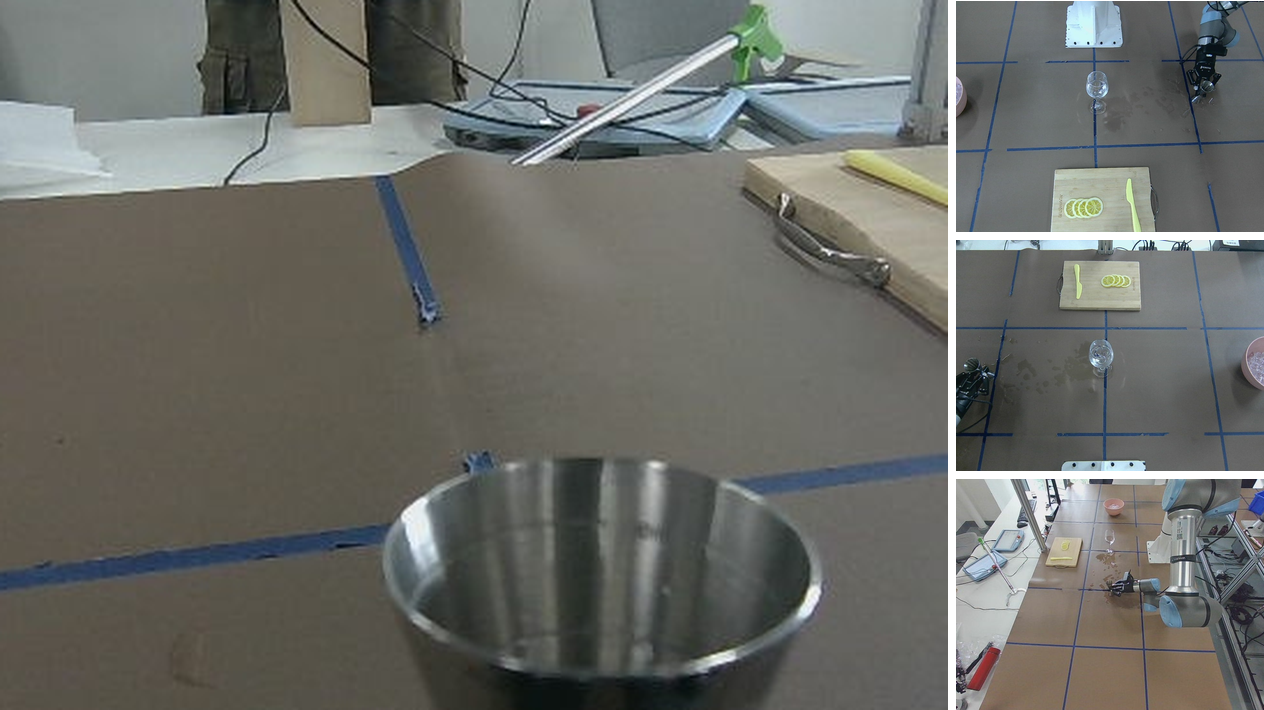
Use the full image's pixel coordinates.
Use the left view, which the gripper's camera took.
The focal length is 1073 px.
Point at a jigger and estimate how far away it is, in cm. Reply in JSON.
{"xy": [602, 644], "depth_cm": 19.3}
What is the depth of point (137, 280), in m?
0.53
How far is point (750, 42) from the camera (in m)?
1.30
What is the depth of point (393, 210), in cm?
62.3
